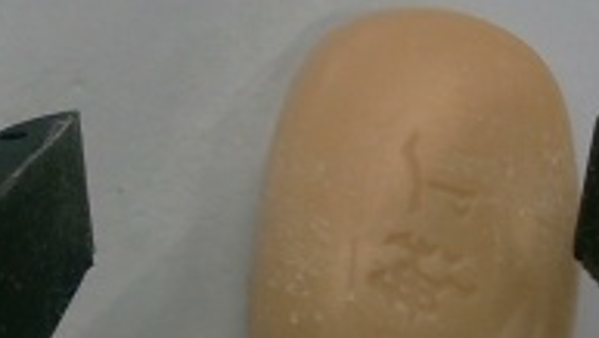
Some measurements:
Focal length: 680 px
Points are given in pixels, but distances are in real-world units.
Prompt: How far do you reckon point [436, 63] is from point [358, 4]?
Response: 3.8 cm

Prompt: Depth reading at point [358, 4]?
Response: 15.4 cm

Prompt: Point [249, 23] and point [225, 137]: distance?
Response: 2.8 cm

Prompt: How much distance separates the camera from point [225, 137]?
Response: 14.5 cm

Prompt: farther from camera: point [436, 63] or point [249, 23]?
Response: point [249, 23]

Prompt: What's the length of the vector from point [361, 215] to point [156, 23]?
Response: 7.0 cm

